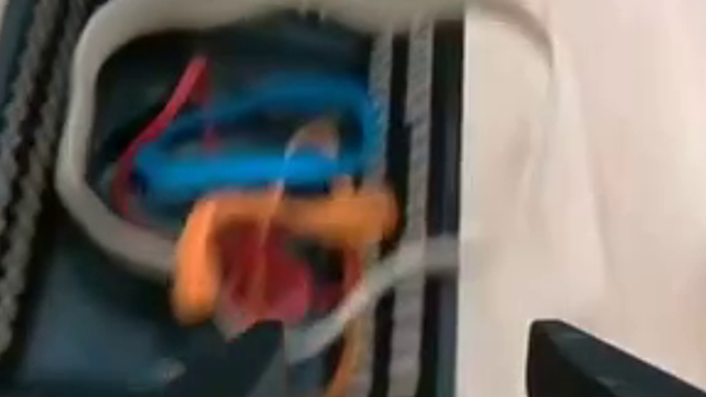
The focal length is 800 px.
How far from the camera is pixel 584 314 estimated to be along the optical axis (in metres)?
0.26

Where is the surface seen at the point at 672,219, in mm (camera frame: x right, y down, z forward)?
(114, 8, 288)

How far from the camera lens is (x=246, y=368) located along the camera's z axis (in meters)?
0.09

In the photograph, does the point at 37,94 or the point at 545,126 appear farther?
the point at 545,126

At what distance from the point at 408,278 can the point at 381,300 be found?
14mm

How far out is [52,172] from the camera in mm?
204

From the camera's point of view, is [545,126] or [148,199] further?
[545,126]

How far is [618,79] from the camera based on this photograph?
303mm

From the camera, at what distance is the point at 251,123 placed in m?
0.24

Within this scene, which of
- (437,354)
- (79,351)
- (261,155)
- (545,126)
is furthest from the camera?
(545,126)

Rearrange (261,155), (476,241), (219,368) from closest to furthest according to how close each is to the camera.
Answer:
(219,368) < (261,155) < (476,241)

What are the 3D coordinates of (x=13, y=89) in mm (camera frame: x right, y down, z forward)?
(-77, -25, 178)

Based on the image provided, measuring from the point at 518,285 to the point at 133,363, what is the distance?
0.403ft

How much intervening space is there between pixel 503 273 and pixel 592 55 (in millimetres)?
99

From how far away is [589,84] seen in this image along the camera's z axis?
0.976ft

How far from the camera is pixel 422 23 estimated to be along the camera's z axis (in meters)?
0.21

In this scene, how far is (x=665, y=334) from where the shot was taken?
270 millimetres

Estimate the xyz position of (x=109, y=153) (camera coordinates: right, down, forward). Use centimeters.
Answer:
(-6.9, -1.3, 22.4)

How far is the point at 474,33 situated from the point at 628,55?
0.07 m

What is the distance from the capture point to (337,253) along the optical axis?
0.22 m

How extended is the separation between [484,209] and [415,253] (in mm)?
86

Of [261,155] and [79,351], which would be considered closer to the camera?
[79,351]

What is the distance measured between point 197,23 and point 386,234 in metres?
0.08
